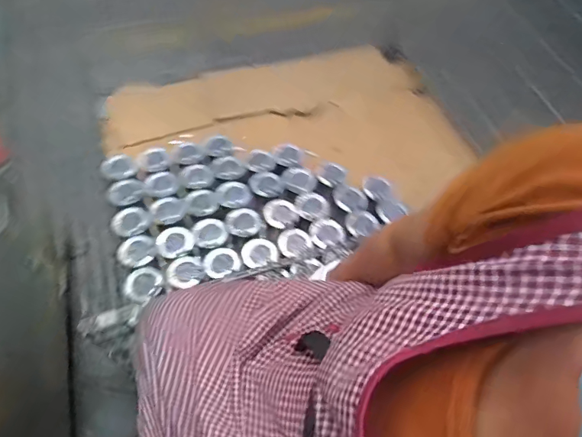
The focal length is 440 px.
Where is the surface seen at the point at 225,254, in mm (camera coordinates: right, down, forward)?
(-168, 91, 1133)

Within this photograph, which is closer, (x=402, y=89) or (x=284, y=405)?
(x=284, y=405)

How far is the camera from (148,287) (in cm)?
107.4

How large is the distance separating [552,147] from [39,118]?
171.8cm

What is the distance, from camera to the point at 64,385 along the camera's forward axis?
1.010 metres

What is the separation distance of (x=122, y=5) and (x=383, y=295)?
1.692 meters

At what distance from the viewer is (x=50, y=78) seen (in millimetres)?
1544

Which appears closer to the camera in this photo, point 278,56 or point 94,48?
point 94,48

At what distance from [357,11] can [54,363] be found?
1567mm

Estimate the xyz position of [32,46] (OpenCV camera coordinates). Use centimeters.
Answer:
(-86.0, -57.3, 146.5)

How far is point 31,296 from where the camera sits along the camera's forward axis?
98.9 centimetres

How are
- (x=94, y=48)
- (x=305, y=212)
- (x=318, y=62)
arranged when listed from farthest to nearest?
(x=94, y=48)
(x=318, y=62)
(x=305, y=212)

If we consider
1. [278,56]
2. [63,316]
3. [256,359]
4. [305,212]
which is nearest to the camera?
[256,359]

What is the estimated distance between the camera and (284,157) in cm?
129.6

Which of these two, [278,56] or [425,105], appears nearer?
[425,105]

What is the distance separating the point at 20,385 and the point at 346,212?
84.9cm

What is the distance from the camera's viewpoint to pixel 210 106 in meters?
1.492

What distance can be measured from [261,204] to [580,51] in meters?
0.879

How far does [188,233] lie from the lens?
1175mm

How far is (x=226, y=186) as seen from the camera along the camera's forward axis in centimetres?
124.7

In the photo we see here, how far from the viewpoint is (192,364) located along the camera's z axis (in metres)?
0.556

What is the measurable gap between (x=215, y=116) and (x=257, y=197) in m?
0.436

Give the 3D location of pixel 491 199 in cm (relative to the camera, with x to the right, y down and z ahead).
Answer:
(12.6, -1.2, 27.7)
